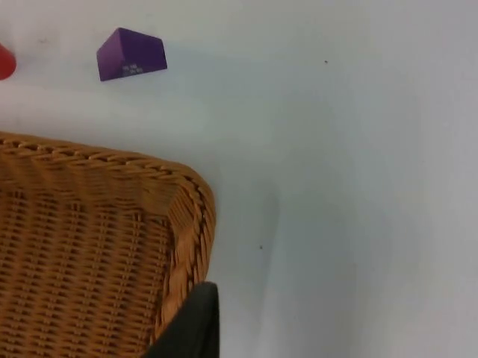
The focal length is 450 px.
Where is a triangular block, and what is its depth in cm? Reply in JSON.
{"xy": [131, 54], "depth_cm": 37.1}
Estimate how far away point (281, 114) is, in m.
0.38
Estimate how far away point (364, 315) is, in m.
0.34
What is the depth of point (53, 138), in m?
0.39
